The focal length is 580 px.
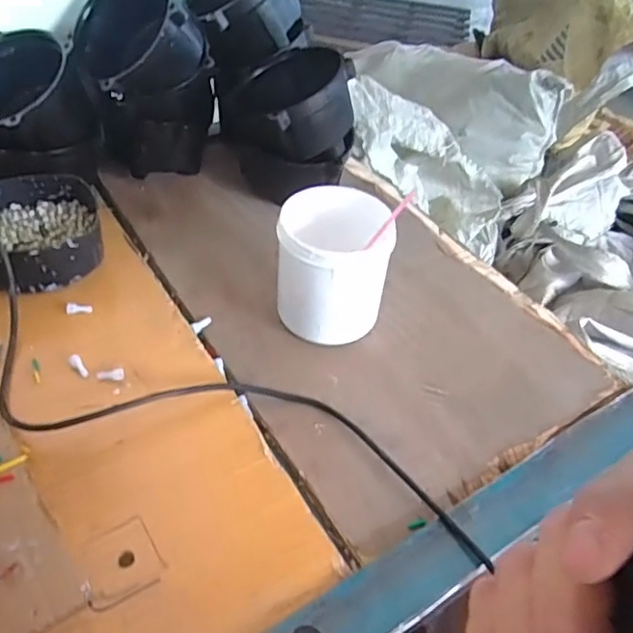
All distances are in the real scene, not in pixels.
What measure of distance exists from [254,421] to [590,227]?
55.93 inches

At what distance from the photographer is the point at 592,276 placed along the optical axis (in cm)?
137.4

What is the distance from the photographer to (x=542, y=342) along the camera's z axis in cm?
53.6

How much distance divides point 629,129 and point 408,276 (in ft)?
8.052

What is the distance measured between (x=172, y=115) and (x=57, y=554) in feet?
1.423

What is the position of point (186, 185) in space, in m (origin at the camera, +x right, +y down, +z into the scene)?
(-0.155, -0.156, 0.692)

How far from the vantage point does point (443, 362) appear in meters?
0.511

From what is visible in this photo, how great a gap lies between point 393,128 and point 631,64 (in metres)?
1.210

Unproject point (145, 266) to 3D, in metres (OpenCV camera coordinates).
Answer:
(-0.167, -0.049, 0.566)

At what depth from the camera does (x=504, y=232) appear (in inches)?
62.26

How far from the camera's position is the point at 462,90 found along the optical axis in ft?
5.235

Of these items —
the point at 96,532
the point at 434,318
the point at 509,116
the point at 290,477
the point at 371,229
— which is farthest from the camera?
the point at 509,116

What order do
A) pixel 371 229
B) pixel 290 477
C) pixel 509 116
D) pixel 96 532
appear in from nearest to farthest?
pixel 96 532 < pixel 290 477 < pixel 371 229 < pixel 509 116

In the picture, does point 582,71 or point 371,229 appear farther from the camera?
point 582,71

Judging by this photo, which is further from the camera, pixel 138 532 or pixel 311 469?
pixel 311 469

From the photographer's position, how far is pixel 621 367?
1175 mm

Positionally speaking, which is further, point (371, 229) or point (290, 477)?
point (371, 229)

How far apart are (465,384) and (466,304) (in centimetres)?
10.7

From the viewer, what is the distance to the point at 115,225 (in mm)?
610

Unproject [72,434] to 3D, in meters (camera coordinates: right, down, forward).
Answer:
(-0.177, 0.086, 0.421)

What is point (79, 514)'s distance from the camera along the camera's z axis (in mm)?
382

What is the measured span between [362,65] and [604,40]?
67.3cm

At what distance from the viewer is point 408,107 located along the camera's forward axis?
0.860 meters
